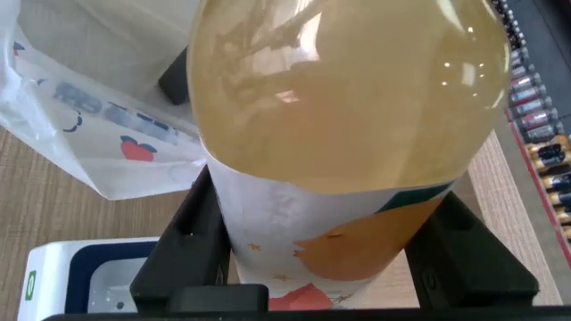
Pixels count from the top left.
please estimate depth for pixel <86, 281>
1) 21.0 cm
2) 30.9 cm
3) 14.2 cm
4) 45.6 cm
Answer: 1
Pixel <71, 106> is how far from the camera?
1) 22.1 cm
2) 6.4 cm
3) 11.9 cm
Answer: 1
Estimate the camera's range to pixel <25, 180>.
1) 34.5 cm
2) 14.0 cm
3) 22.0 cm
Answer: 3
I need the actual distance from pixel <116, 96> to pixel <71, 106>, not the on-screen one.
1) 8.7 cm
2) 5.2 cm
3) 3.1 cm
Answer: 2
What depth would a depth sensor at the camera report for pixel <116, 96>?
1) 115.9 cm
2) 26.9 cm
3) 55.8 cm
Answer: 2
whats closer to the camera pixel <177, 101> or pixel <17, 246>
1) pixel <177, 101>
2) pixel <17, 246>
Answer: 2
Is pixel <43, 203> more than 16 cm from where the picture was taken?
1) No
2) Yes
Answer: 2
